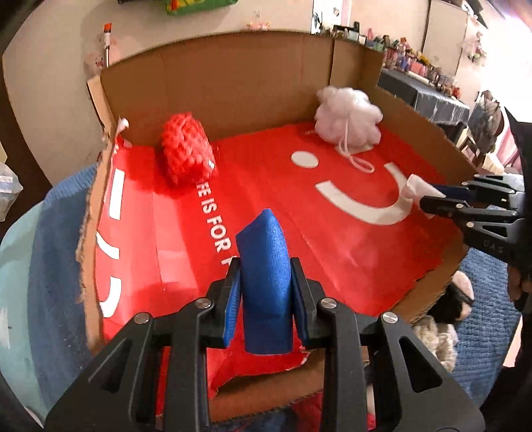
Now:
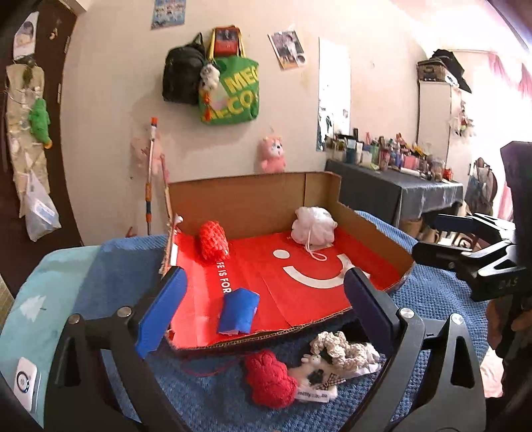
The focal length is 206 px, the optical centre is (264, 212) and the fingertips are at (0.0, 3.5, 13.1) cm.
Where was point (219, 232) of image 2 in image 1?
[194, 130]
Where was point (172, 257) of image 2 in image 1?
[113, 195]
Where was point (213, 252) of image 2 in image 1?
[187, 169]
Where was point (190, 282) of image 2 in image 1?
[151, 236]
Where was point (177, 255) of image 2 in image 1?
[124, 188]
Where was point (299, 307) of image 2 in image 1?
[358, 267]
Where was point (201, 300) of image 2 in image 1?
[176, 272]
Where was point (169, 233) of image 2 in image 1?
[104, 153]
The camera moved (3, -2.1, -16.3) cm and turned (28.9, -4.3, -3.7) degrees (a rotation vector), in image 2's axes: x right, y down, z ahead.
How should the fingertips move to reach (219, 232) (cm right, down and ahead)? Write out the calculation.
Match in image 1: (194, 130)
Lens distortion: too large to triangulate
Depth ≈ 36.5 cm
Right of the camera = (x − centre x) × depth / focal length = (219 − 264) × 36.5 / 206 = -8.0 cm
Down from the camera = (y − centre y) × depth / focal length = (232 − 212) × 36.5 / 206 = 3.5 cm
Offset = (right, down, depth) − fingertips = (-8.0, 3.5, 36.5) − (0.0, 3.5, 13.1) = (-8.0, 0.0, 23.4) cm
Is that point where the fingertips would close? no
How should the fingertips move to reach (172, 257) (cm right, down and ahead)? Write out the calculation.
Match in image 1: (113, 195)
Lens distortion: too large to triangulate
Depth ≈ 29.9 cm
Right of the camera ≈ -14.6 cm
Down from the camera ≈ 7.2 cm
Offset = (right, down, depth) − fingertips = (-14.6, 7.2, 29.9) − (0.0, 3.5, 13.1) = (-14.6, 3.7, 16.8) cm
Is that point where the fingertips would close? no
